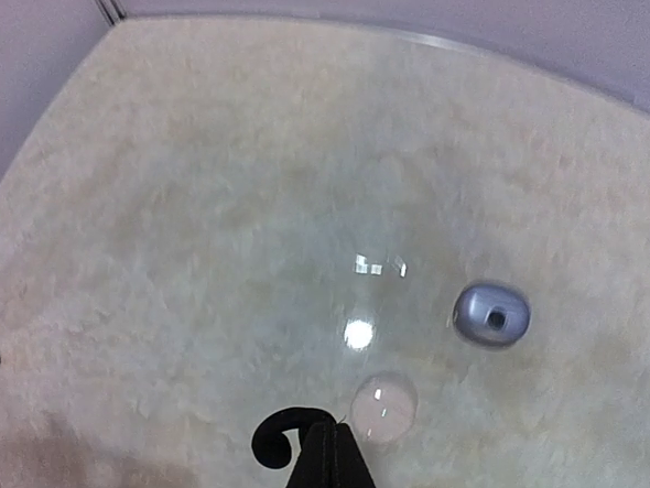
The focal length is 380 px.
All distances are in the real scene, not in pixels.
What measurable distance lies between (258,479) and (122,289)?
217 millimetres

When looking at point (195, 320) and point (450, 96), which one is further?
point (450, 96)

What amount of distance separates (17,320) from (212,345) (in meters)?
0.26

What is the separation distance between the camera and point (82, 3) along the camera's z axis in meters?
0.48

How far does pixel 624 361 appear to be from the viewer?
262 millimetres

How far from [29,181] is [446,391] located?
1.834 feet

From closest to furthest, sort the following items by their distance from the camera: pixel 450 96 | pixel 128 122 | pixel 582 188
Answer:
1. pixel 582 188
2. pixel 450 96
3. pixel 128 122

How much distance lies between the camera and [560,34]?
0.37 metres

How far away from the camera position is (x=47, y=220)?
0.37 m

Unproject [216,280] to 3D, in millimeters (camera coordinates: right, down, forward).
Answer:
(-97, 32, 325)

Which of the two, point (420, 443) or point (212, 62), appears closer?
point (420, 443)

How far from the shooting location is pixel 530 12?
1.178ft

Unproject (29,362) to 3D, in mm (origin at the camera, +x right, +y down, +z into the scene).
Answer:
(-321, 129, 306)

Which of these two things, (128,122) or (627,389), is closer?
(627,389)

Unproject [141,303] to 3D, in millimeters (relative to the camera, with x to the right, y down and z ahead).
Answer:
(-173, 56, 323)

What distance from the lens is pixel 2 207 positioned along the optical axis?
0.39 meters

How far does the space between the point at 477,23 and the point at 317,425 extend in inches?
19.92

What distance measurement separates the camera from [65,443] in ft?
0.89

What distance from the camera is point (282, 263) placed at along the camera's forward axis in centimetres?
32.7

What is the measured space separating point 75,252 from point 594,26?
67.3 cm

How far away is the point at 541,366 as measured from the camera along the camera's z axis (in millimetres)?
272

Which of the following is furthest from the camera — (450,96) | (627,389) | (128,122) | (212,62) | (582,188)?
(212,62)

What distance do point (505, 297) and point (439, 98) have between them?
235 millimetres
